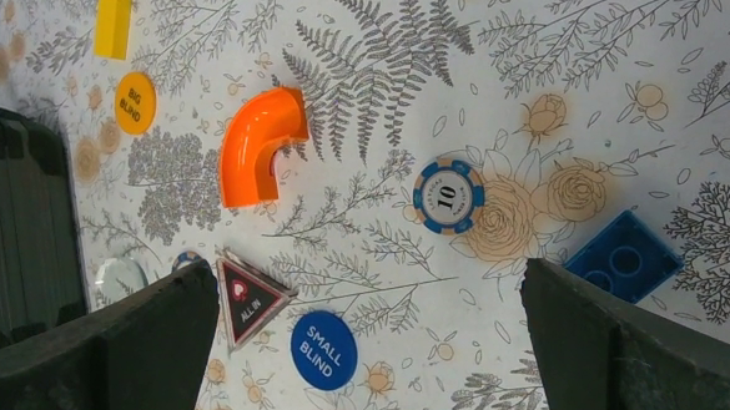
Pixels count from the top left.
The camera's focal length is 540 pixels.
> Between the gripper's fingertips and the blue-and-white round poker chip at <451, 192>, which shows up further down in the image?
the gripper's fingertips
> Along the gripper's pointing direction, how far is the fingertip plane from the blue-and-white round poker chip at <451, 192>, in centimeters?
10.5 centimeters
